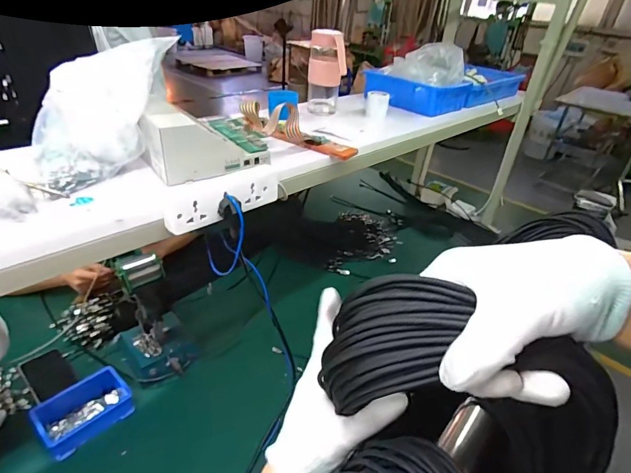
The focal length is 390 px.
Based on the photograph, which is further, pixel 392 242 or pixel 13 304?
pixel 392 242

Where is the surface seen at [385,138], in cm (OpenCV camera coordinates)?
(17.4, -24.5, 96.3)

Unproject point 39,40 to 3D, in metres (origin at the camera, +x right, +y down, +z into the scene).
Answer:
(-0.869, -0.619, 1.219)

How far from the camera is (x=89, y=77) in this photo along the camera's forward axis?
0.52 meters

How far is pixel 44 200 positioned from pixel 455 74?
938 mm

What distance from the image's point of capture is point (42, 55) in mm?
1248

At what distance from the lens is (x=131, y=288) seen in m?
0.76

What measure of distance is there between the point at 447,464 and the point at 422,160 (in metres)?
1.47

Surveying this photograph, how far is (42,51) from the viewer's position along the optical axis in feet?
4.06

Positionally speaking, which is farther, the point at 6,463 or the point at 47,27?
the point at 47,27

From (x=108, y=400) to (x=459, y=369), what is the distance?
0.81 meters

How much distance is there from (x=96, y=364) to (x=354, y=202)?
108.6cm

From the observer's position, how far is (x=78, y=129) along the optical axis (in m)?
0.50

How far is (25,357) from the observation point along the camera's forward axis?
83.4 centimetres

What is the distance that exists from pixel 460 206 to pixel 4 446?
4.932ft

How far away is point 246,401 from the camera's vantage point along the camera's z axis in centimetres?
90.8

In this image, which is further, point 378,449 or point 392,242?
point 392,242

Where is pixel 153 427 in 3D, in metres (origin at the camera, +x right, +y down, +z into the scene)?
(-0.335, 0.394, 0.799)

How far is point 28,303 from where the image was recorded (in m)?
0.98

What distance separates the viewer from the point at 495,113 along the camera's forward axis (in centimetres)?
101.2

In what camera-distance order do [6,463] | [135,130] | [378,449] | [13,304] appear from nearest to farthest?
[378,449], [135,130], [6,463], [13,304]

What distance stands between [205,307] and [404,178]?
1.16 meters

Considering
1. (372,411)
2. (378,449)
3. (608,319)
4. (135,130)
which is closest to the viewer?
(608,319)
